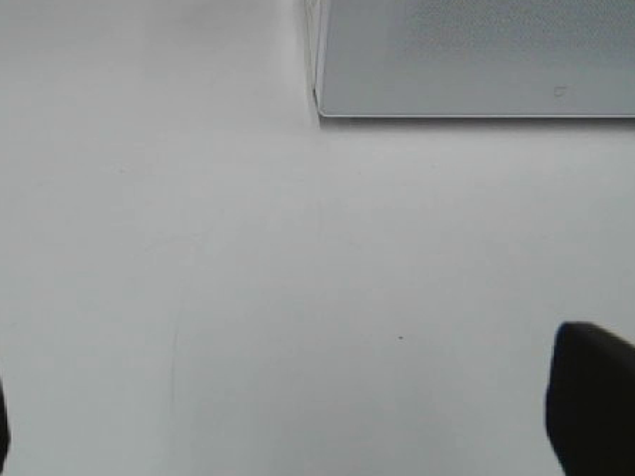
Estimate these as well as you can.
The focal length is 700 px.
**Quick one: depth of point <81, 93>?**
0.561 metres.

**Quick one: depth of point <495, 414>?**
0.403 metres.

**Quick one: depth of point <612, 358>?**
0.106 metres.

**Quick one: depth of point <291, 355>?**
0.417 metres.

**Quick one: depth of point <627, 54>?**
0.508 metres.

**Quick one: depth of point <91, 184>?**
0.497 metres.

